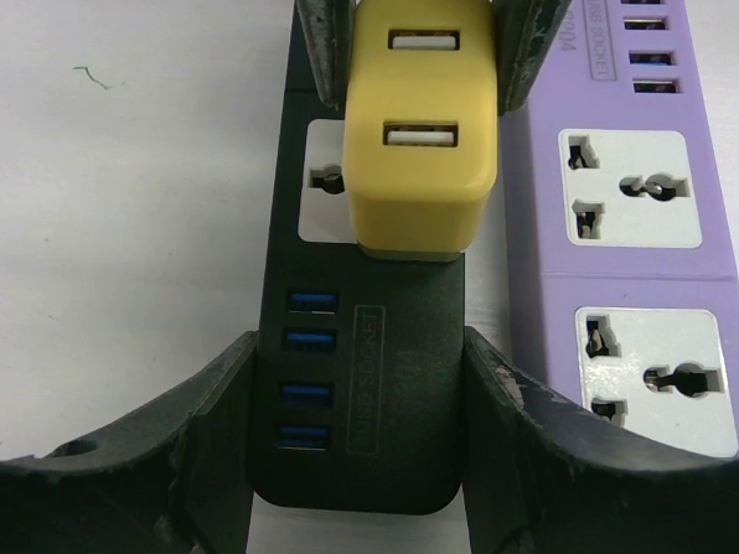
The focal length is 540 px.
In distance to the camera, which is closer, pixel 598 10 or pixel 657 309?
pixel 657 309

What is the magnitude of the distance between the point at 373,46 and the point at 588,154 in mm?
78

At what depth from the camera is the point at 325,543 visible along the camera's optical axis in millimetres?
141

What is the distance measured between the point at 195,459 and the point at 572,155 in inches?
4.79

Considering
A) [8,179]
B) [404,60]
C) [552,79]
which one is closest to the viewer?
[404,60]

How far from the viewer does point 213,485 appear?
0.306ft

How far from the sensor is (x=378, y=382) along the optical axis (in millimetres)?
121

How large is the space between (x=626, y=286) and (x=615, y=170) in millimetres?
32

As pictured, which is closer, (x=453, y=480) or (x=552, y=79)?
(x=453, y=480)

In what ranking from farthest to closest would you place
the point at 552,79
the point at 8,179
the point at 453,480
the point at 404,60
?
the point at 8,179
the point at 552,79
the point at 453,480
the point at 404,60

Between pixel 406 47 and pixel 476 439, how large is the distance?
0.078m

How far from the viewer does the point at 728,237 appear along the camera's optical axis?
0.436ft

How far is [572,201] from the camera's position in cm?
13.8

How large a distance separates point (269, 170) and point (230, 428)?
9.7cm

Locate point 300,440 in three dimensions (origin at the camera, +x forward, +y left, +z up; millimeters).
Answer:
(120, 15, -37)

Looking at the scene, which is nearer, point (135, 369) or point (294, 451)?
point (294, 451)

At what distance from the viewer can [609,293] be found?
0.426 feet

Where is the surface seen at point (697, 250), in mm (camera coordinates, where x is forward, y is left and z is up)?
(132, -81, 6)

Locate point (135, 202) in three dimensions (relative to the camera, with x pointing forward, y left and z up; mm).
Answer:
(173, 76, 24)

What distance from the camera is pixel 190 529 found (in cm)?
8.1

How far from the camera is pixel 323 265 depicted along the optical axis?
128 millimetres

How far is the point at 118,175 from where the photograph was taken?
17.7 cm

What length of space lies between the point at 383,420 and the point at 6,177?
15.3 centimetres
